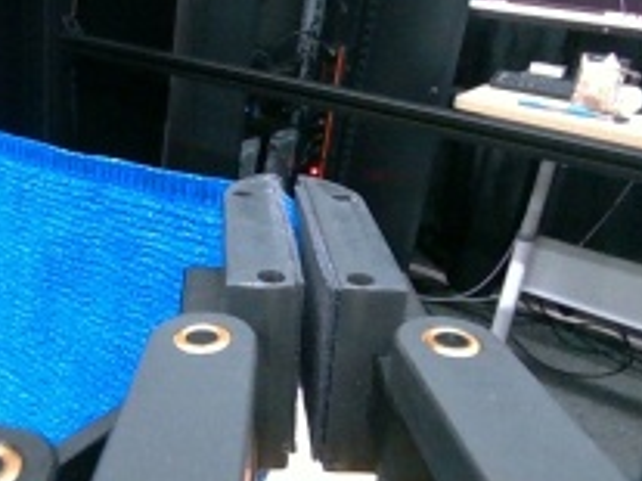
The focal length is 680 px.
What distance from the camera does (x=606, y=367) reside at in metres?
1.895

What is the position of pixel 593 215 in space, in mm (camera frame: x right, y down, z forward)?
(713, -69, 1894)

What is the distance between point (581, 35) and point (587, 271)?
0.647 metres

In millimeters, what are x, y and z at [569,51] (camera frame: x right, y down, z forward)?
(652, -506, 1872)

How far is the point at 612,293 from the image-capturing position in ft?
5.281

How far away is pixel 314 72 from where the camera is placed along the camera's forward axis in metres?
2.102

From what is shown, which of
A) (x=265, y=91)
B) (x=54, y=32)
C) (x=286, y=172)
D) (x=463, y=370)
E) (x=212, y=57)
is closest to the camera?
(x=463, y=370)

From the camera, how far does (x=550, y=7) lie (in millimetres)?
1481

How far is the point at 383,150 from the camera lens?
1849 mm

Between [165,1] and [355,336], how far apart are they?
5.425 feet

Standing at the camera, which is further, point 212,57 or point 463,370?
point 212,57

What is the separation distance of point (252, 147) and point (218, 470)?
1908mm

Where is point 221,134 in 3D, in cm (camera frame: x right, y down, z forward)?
(-24.2, -25.4, 160.0)

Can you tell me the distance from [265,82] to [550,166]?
0.708m

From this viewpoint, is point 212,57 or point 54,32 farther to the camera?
point 212,57

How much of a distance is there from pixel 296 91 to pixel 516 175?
0.983 meters

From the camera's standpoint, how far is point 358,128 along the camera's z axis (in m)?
2.083

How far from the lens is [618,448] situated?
160.1 centimetres

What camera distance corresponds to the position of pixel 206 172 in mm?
1621

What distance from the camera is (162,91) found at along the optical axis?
1.498 metres

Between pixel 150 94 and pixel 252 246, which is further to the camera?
pixel 150 94

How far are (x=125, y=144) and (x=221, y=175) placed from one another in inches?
9.68

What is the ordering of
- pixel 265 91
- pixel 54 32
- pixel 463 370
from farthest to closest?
pixel 54 32
pixel 265 91
pixel 463 370
